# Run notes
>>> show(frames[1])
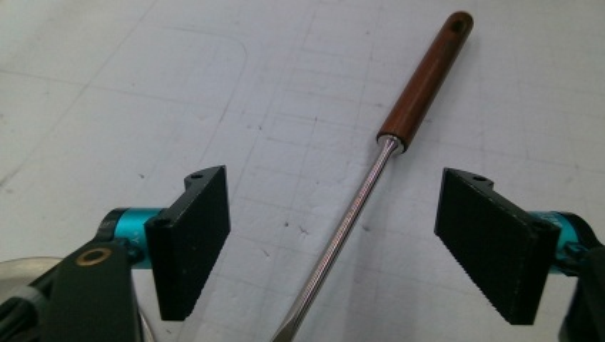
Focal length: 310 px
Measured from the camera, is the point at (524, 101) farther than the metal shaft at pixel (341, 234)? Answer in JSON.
{"estimate": true}

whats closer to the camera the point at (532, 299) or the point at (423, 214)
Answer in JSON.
{"estimate": "point at (532, 299)"}

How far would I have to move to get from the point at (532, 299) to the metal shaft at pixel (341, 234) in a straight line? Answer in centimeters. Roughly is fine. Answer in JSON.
{"estimate_cm": 9}

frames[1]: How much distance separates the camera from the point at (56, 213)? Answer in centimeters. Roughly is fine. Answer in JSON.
{"estimate_cm": 16}

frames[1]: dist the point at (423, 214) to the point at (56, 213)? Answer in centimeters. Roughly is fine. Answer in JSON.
{"estimate_cm": 19}

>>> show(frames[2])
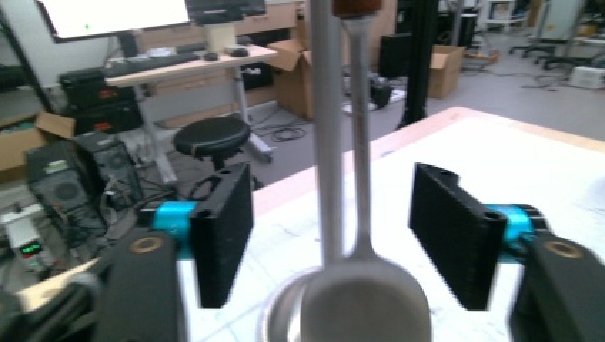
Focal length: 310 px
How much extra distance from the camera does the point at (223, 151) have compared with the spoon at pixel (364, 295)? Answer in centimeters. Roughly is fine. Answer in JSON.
{"estimate_cm": 108}

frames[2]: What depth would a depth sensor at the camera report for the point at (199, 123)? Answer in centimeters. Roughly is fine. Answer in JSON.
{"estimate_cm": 137}

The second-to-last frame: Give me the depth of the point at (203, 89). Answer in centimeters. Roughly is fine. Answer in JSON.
{"estimate_cm": 20}

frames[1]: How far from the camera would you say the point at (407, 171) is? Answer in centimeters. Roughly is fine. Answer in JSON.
{"estimate_cm": 17}

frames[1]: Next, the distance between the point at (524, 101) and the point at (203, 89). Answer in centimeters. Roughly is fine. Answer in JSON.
{"estimate_cm": 20}

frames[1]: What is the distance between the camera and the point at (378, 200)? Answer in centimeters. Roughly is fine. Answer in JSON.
{"estimate_cm": 16}

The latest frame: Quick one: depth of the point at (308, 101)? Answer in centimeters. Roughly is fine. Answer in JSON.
{"estimate_cm": 241}

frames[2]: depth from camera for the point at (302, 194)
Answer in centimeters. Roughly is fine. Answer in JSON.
{"estimate_cm": 50}

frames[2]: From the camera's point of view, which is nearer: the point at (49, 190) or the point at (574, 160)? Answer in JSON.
{"estimate": "point at (574, 160)"}

